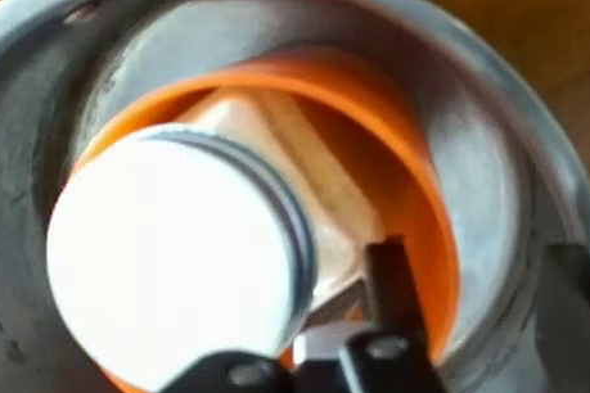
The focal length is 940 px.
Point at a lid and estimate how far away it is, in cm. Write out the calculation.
Pixel: (178, 247)
Endpoints: (52, 289), (304, 216)
Span in pixels = sqrt((304 - 52)^2 + (289 - 216)^2) = 262 px
Actual span ≈ 4.5 cm
Distance = focal length * actual span / span in pixels = 940 * 4.5 / 262 = 16.1 cm
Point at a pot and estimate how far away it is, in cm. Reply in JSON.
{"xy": [178, 5], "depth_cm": 24.4}
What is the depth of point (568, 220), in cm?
17.2
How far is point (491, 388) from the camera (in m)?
0.240
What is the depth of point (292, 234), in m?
0.152
